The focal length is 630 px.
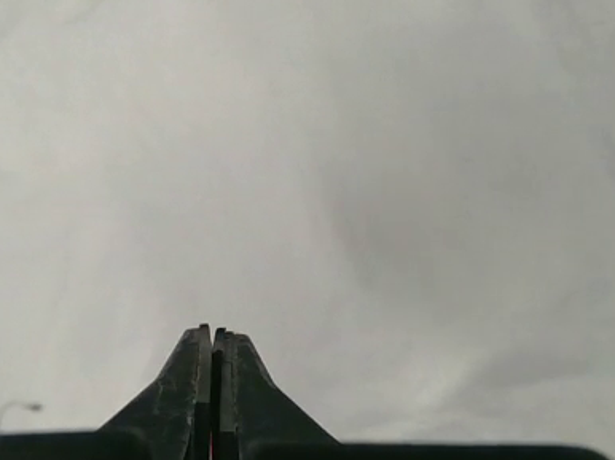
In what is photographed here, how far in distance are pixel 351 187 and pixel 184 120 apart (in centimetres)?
8.4

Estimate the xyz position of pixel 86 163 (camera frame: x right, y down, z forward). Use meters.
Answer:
(-0.110, -0.034, 0.304)

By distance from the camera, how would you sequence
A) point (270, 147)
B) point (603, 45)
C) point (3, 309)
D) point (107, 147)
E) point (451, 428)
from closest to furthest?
1. point (603, 45)
2. point (451, 428)
3. point (270, 147)
4. point (107, 147)
5. point (3, 309)

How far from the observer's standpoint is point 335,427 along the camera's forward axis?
0.859ft

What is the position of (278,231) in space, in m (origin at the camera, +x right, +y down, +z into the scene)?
(-0.013, 0.001, 0.268)

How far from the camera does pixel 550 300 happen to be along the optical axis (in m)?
0.230

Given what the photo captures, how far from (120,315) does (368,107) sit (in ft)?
0.510

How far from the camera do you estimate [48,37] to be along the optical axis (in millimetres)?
308

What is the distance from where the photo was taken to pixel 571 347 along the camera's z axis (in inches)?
8.97

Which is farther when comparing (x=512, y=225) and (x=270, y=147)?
(x=270, y=147)

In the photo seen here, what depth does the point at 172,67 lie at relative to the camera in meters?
0.282

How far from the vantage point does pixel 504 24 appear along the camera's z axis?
0.761 ft

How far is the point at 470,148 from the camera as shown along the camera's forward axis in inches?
9.36

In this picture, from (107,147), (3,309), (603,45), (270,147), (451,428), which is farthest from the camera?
(3,309)

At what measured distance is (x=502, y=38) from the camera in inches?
9.15

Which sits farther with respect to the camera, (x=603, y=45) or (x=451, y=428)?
(x=451, y=428)

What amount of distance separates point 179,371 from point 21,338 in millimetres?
259

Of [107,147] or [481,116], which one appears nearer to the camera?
[481,116]

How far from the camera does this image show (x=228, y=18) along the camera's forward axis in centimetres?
27.1

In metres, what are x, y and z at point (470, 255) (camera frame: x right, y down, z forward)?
(0.060, 0.010, 0.239)

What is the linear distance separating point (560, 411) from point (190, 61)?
0.206 metres

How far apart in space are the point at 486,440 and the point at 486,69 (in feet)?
0.449

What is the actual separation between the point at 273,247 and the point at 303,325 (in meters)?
0.036
